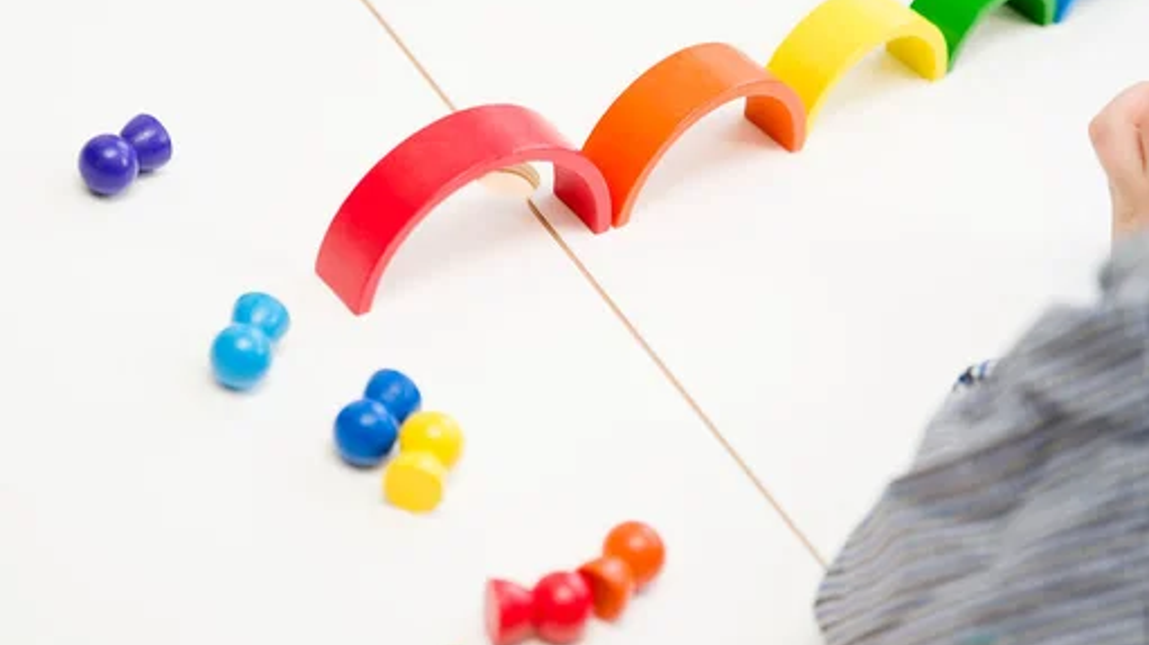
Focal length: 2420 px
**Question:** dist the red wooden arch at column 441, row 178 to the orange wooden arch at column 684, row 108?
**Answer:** 117 mm

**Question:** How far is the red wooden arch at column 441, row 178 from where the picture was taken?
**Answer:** 937 mm

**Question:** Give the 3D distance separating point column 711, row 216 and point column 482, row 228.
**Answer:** 98 mm

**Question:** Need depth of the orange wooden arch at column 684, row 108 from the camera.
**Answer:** 998 mm

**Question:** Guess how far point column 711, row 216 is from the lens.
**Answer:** 1018 mm

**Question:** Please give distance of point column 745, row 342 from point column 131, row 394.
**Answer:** 240 mm

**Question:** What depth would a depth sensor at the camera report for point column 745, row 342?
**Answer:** 966 mm

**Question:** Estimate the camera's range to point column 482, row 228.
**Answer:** 991 mm

